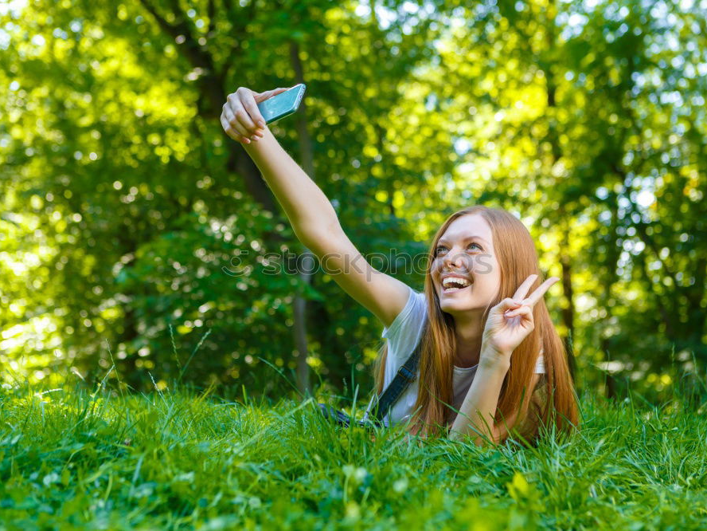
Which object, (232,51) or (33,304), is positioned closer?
(232,51)

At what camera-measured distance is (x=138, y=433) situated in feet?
6.93

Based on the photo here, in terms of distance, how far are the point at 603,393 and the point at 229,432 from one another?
2.43 meters

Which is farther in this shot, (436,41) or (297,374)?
(436,41)

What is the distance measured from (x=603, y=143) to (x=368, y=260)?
5.54m

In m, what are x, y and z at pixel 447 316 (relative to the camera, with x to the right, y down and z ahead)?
(0.42, 0.23, 2.86)

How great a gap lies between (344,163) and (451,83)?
14.8 ft

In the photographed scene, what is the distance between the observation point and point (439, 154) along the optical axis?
444 inches

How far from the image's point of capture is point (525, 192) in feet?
41.1

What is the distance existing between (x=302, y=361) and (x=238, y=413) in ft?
13.2

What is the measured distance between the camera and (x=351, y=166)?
8.81 m

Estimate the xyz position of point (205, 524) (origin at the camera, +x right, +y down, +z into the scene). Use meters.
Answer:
(-0.37, 0.65, 1.60)

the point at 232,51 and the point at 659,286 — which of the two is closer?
the point at 232,51

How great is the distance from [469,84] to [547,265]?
4221mm

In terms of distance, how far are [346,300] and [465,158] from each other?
4.02 meters

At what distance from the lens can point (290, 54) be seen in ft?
24.0

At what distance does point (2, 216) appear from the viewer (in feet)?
30.8

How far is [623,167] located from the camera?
10877mm

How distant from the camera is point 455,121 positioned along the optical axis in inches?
537

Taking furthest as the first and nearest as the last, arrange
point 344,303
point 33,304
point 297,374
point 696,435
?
point 33,304, point 344,303, point 297,374, point 696,435

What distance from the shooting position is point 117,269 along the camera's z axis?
8.43m

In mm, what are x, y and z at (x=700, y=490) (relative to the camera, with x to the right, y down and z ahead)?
(1184, 768, 2166)

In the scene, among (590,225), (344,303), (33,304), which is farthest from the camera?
(590,225)
